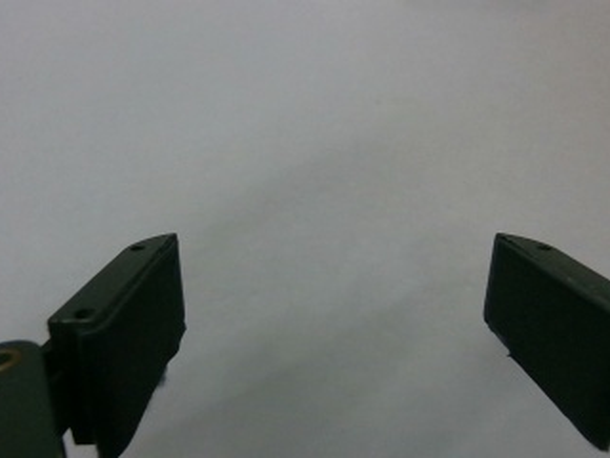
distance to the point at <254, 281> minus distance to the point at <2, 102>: -45 millimetres
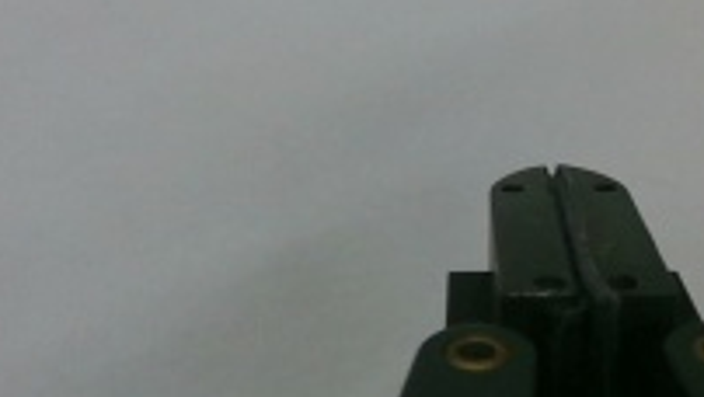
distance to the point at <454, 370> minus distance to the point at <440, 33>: -126 millimetres
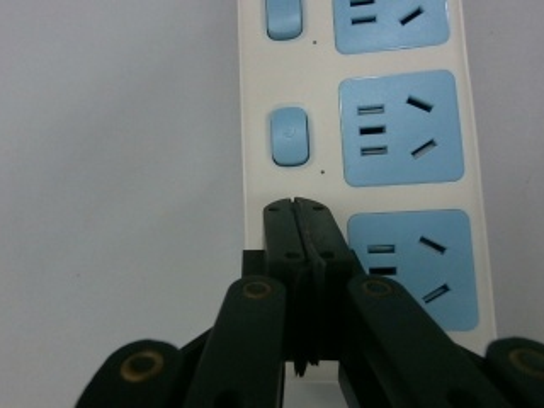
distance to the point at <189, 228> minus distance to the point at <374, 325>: 88 millimetres
